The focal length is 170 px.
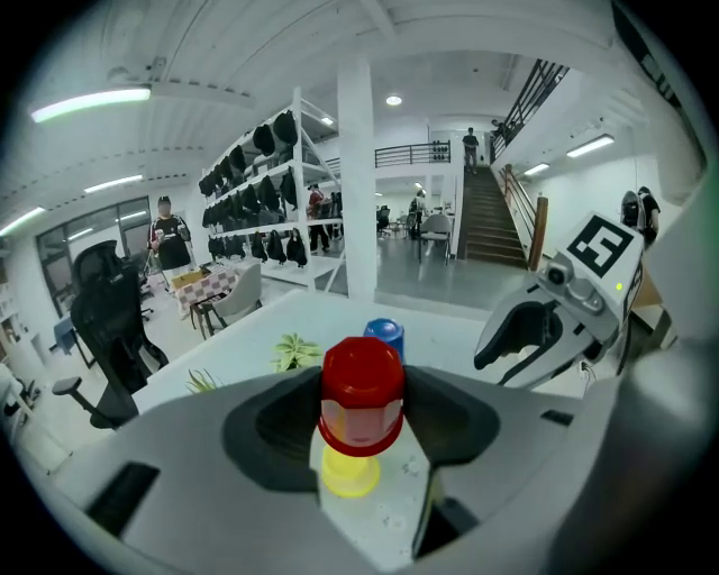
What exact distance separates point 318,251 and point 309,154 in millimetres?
2791

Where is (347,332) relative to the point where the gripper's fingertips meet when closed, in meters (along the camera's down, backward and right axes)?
(0.070, -0.318, -0.041)

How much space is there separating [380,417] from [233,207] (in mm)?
1910

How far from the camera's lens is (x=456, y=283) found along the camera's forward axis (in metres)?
2.001

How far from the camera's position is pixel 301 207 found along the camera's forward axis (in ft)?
3.397

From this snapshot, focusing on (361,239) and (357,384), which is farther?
(361,239)

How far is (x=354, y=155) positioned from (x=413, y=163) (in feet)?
19.181

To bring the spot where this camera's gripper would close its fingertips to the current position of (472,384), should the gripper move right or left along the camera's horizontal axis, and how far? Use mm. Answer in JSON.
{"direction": "right", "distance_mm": 41}

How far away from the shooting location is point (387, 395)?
0.249 ft

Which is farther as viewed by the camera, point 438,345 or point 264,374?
point 438,345

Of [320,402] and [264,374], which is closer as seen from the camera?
[320,402]

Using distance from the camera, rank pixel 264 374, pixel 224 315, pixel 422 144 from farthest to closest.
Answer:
pixel 422 144 → pixel 224 315 → pixel 264 374

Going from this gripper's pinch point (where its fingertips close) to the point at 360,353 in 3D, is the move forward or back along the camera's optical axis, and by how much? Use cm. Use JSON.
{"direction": "back", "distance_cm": 1.8}

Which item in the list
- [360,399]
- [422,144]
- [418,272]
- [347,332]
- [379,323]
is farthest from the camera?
[422,144]

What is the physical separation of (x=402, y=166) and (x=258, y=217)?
6223mm

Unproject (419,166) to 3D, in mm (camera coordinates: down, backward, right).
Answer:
(-4412, -5323, 2187)

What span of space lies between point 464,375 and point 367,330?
24.6 centimetres

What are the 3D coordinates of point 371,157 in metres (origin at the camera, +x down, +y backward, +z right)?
(-1.083, -1.230, 0.091)

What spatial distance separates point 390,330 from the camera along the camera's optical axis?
0.626 feet

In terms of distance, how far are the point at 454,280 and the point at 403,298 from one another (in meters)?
0.913

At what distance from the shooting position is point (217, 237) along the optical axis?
1.761 metres

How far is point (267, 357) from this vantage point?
34.4cm

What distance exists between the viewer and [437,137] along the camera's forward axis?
4.822 m

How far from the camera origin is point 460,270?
2446 mm

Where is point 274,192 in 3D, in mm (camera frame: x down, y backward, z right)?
(-679, -1065, -624)

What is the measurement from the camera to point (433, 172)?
5.177m

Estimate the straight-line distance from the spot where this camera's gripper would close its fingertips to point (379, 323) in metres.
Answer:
0.095
